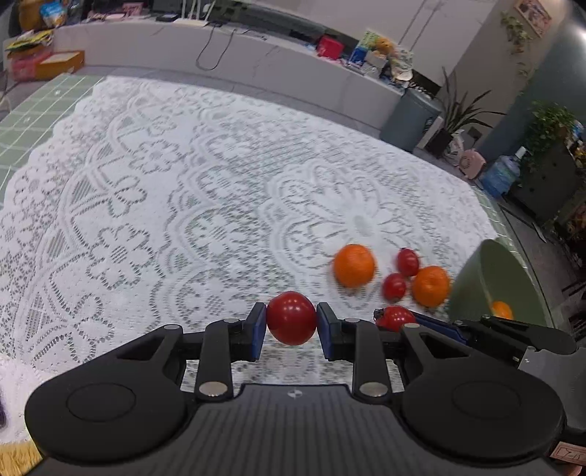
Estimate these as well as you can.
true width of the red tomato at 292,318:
2.8 cm.
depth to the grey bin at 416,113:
138.9 cm.
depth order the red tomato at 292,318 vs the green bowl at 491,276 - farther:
The green bowl.
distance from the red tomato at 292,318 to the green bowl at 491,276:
36.6 cm.
